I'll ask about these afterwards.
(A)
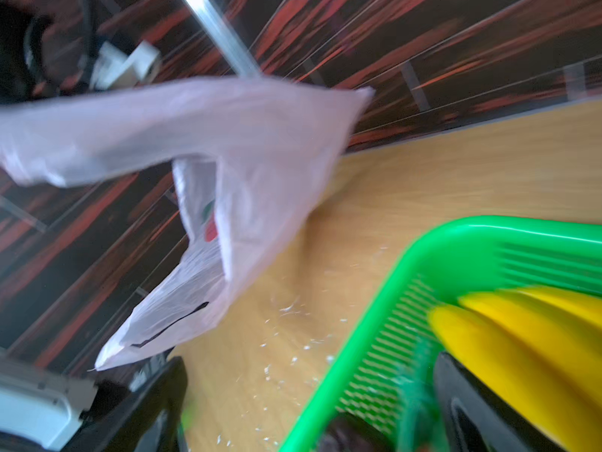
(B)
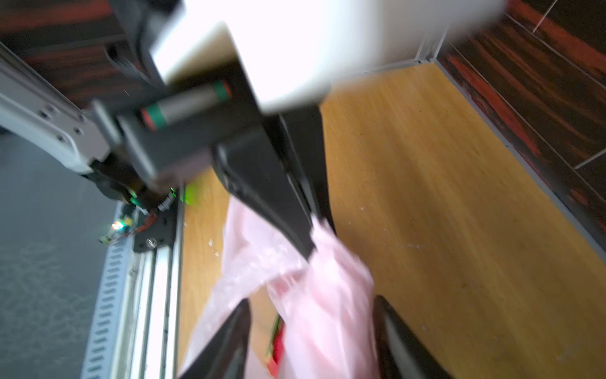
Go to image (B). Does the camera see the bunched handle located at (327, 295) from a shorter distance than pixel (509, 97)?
yes
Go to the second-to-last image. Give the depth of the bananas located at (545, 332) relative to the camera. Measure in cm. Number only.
15.0
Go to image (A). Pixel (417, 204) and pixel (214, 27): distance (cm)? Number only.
73.6
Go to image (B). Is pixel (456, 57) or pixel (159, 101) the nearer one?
pixel (159, 101)
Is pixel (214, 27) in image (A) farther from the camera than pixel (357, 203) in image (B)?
yes
